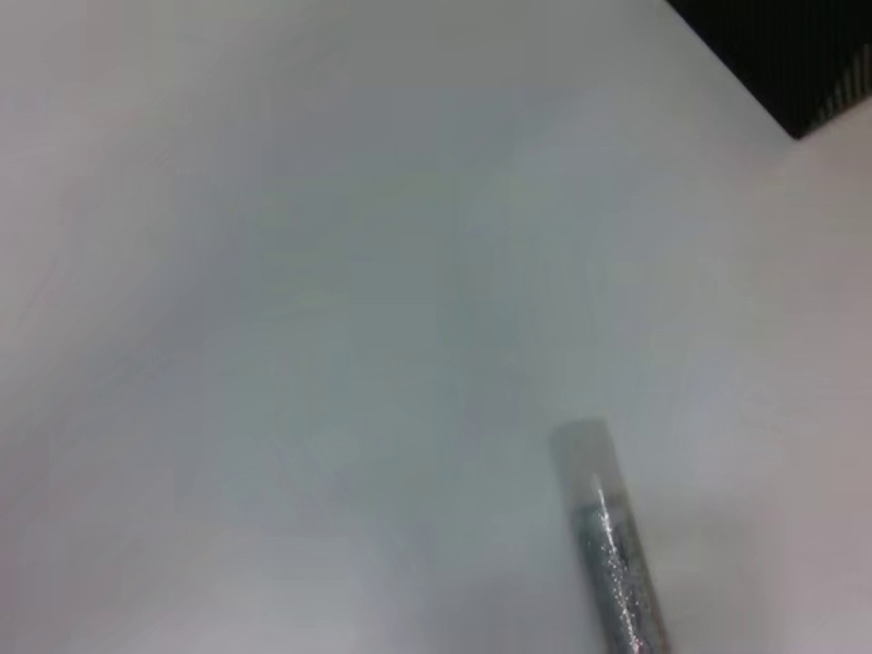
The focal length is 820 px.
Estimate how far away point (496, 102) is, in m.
0.251
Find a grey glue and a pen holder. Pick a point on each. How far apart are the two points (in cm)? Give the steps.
Grey glue: at (613, 547), depth ≈ 20.8 cm
Pen holder: at (804, 56), depth ≈ 21.7 cm
Gap in the image plane ≈ 13.6 cm
Depth gap = 21.7 − 20.8 = 0.9 cm
Distance = √(gap in the image plane² + depth gap²) = √(13.6² + 0.9²) = 13.6 cm
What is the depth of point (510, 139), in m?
0.246
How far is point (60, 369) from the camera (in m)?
0.231
